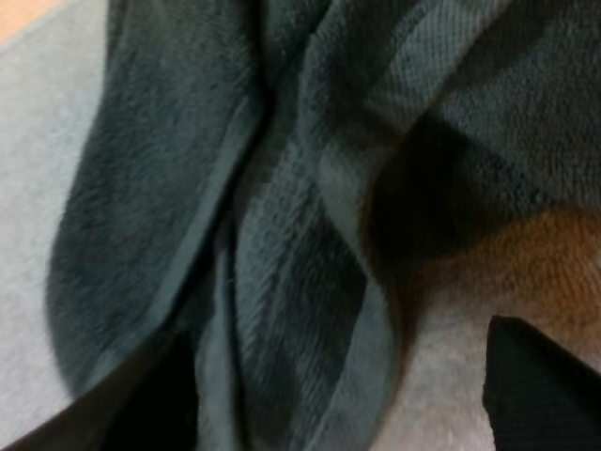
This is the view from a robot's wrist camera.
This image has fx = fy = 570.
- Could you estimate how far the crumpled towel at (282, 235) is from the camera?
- 7.6 inches
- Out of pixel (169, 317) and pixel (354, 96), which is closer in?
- pixel (354, 96)
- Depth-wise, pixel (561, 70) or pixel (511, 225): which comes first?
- pixel (561, 70)
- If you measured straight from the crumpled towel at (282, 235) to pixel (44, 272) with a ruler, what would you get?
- 6.0 inches
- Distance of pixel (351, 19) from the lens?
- 7.3 inches
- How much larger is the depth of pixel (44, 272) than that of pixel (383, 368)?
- 3.7 inches
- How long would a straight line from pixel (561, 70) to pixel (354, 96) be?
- 2.4 inches
